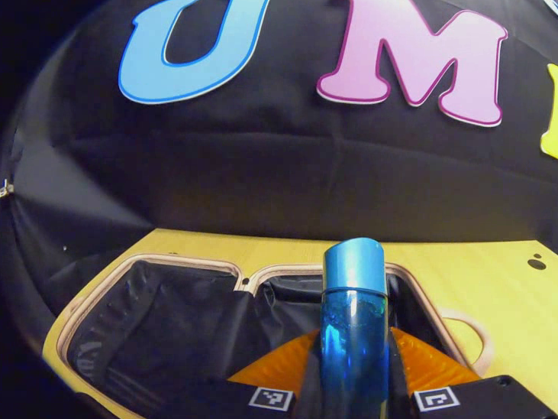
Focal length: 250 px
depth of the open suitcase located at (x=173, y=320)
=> 10 in
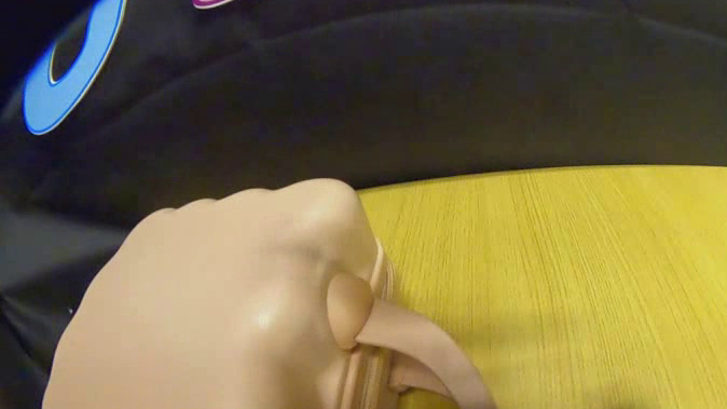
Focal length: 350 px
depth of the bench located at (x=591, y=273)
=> 10 in
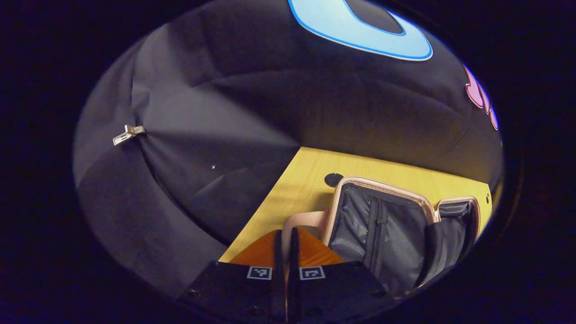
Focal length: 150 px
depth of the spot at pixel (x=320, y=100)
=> 11 in
